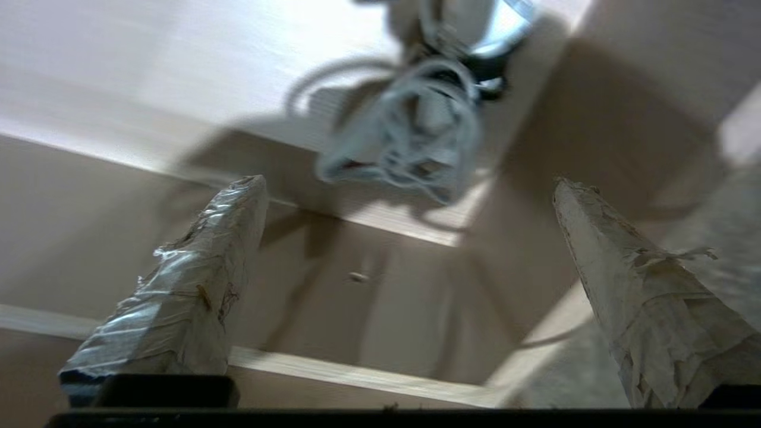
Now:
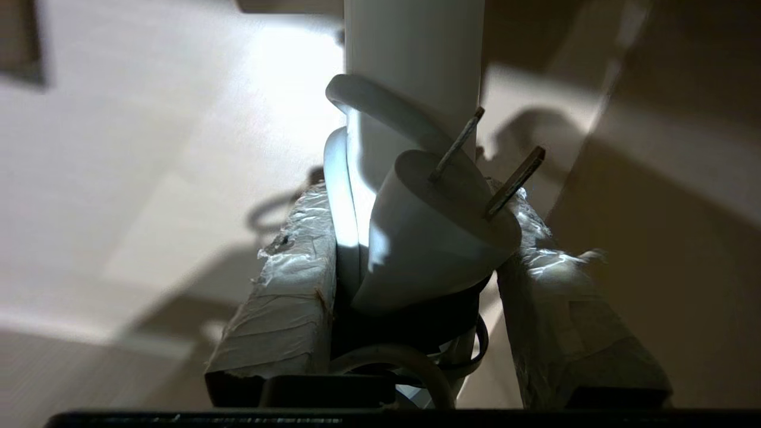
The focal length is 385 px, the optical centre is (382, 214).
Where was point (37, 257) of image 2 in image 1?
[93, 82]
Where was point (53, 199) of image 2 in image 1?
[108, 22]
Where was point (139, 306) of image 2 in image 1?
[183, 139]
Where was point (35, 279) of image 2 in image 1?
[90, 104]
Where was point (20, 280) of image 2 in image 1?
[77, 105]
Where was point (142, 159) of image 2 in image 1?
out of view
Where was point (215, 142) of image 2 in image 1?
out of view
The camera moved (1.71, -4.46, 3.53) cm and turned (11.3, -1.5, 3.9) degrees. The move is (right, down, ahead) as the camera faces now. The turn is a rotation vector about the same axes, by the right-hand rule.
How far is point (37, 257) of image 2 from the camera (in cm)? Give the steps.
Match in image 1: (93, 82)
Lens distortion: small
With the camera's turn undone = (93, 82) rotated by (-11.3, 1.5, -3.9) degrees = (114, 182)
Parallax in x = 114 - 37 = 77 px
Pixels from centre = 114 - 382 = -268 px
Depth = (focal length * move right - pixels from centre * move ahead) / parallax = (385 * 1.71 - (-268) * 3.53) / 77 = (658.35 - (-946.04)) / 77 = 1604.39 / 77 = 20.8 cm
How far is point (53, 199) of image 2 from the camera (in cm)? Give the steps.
Match in image 1: (108, 22)
Lens distortion: small
With the camera's turn undone = (108, 22) rotated by (-11.3, 1.5, -3.9) degrees = (132, 128)
Parallax in x = 132 - 53 = 79 px
Pixels from centre = 132 - 382 = -250 px
Depth = (focal length * move right - pixels from centre * move ahead) / parallax = (385 * 1.71 - (-250) * 3.53) / 79 = (658.35 - (-882.5)) / 79 = 1540.85 / 79 = 19.5 cm
